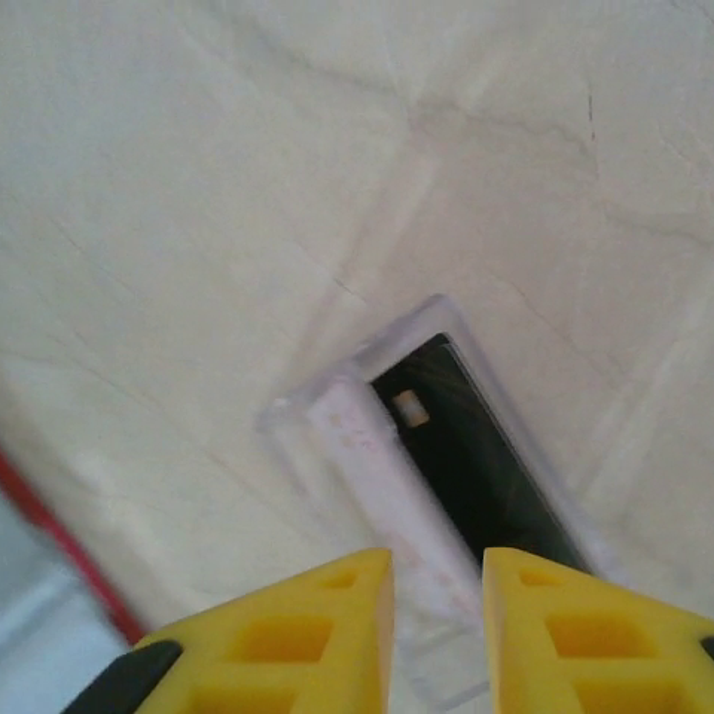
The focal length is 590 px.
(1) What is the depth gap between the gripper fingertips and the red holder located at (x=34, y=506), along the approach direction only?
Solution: 9.9 cm
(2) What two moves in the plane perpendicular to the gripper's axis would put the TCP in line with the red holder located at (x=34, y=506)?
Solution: left by 14.7 cm, down by 7.0 cm
